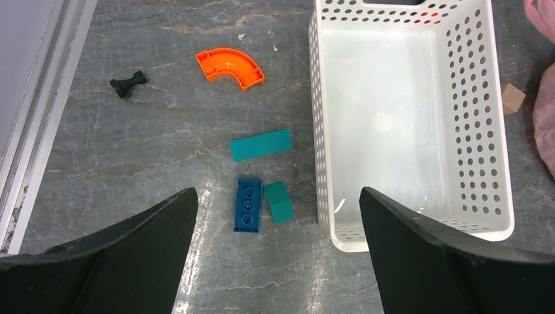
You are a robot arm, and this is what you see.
### If the robot's other arm moved the orange curved block @ [222, 61] into line with this gripper, toward which side of the image would it move it?
right

### Quick one: left or right to back the gripper off from the white basket @ [407, 110]?
left

### For the white basket @ [407, 110] to reach the orange curved block @ [222, 61], which vertical direction in the image does it need to move?
up

### Would the gripper fingertips undershoot the white basket @ [407, 110] given a forward move of 10 centimetres?
yes

### In the direction the gripper is pointing, would moving 49 centimetres take the fingertips beyond the orange curved block @ [222, 61]?
yes

